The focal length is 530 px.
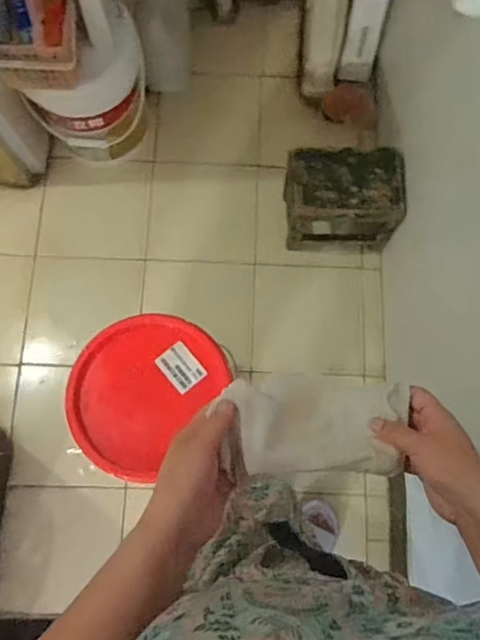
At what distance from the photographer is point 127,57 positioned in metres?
1.254

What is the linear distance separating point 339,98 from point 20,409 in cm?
124.4

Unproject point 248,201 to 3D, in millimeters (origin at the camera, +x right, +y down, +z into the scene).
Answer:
(26, -344, 1531)

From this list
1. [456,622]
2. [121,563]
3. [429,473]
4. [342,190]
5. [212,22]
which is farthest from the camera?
[212,22]

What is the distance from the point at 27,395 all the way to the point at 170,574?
1.085 meters

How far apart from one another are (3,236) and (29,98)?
0.390 m

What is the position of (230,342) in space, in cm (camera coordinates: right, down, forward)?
(-2.4, 6.2, 146.4)

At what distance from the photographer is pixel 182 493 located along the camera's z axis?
0.408 meters

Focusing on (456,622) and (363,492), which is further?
(363,492)

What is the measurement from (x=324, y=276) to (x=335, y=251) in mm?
77

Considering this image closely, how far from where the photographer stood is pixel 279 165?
1527mm

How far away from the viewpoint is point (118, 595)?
37.2 cm

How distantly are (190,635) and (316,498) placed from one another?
1022 millimetres

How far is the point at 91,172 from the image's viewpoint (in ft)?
5.022

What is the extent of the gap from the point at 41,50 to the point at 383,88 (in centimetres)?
91.8

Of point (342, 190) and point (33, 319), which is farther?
point (33, 319)

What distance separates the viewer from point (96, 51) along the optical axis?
47.51 inches

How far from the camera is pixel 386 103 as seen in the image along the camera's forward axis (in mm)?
1485

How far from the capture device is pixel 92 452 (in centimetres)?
91.7

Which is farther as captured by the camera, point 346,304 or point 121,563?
point 346,304

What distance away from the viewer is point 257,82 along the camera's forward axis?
5.388ft

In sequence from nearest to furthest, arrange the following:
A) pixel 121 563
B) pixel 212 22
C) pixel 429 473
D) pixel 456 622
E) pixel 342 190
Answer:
pixel 456 622
pixel 121 563
pixel 429 473
pixel 342 190
pixel 212 22

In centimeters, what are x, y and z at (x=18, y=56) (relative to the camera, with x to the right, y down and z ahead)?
(-45.4, -54.1, 109.6)
